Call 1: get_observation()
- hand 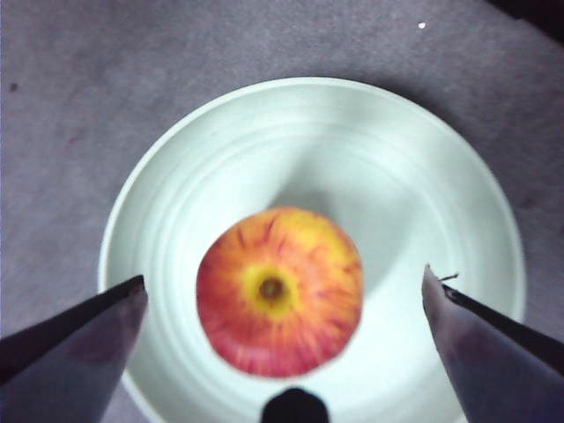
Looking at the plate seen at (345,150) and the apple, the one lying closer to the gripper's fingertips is the apple.
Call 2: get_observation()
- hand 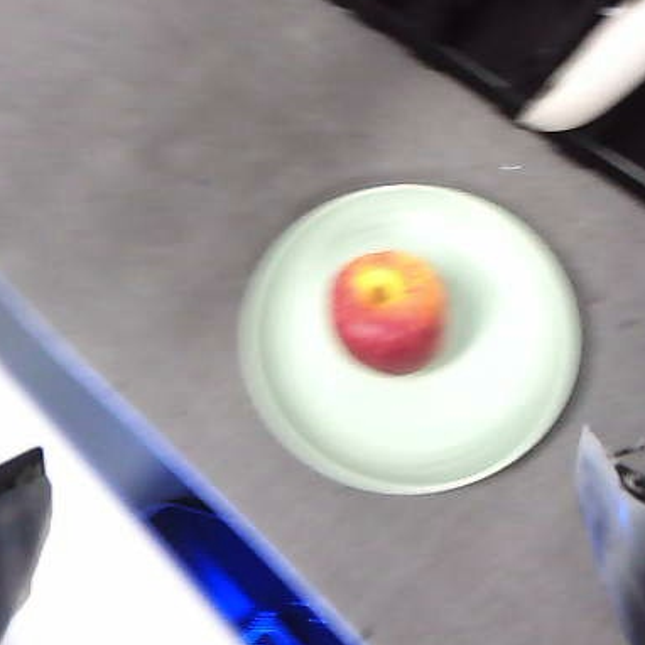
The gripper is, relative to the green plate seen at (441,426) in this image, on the left.
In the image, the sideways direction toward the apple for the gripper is right.
